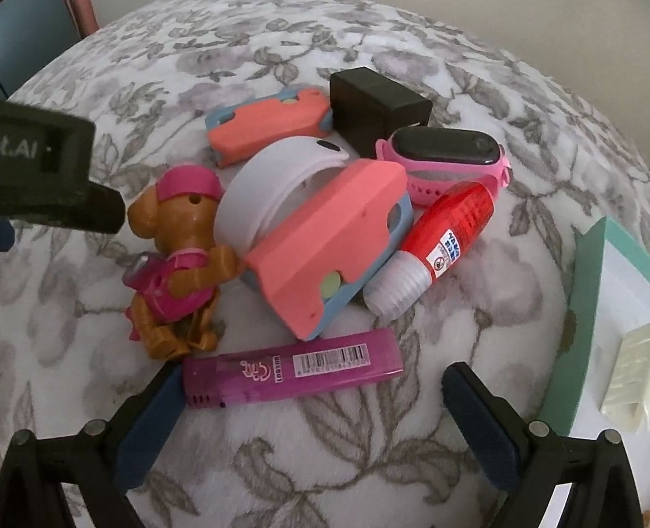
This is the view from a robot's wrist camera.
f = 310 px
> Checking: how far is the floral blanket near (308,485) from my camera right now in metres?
The camera is 0.089m from the floral blanket near (308,485).
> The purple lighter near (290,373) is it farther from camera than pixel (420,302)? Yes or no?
No.
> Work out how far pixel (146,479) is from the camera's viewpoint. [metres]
It's roughly 0.084m from the lens.
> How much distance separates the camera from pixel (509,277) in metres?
Roughly 0.128m.
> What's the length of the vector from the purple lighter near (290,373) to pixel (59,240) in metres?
That's roughly 0.161m.
